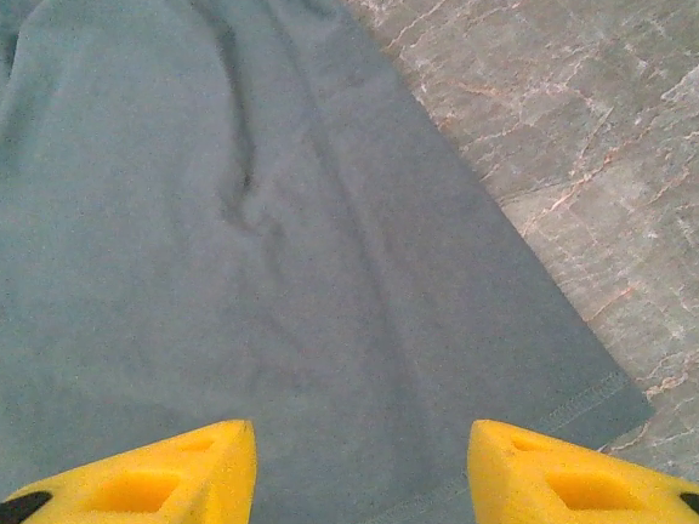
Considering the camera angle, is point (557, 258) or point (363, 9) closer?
point (557, 258)

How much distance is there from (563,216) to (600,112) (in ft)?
0.169

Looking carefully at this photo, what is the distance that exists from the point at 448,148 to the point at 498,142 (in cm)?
2.4

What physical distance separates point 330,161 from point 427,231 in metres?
0.066

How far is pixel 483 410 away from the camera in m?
0.208

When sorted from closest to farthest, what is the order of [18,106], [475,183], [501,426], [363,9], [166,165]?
[501,426] < [475,183] < [363,9] < [166,165] < [18,106]

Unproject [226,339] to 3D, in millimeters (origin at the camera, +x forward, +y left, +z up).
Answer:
(255, 66, -41)

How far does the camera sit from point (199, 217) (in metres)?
0.274

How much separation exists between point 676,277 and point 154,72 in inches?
12.21

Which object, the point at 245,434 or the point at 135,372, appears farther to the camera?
the point at 135,372

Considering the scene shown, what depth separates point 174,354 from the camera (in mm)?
263

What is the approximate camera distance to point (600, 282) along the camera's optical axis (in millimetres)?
202

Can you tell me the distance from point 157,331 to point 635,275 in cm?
24.4

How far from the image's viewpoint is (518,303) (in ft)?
0.691

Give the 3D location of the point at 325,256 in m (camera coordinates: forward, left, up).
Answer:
(0.244, 0.012, 0.003)

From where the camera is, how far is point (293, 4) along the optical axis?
27.8cm

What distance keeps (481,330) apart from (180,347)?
6.36 inches

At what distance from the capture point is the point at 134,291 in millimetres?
280

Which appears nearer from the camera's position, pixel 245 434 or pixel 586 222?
pixel 245 434

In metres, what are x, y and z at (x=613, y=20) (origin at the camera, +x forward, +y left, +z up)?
(0.218, -0.124, 0.113)

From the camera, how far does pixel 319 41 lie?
26.8 cm

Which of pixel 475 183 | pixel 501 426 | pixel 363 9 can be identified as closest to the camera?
pixel 501 426

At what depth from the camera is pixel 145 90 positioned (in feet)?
0.997
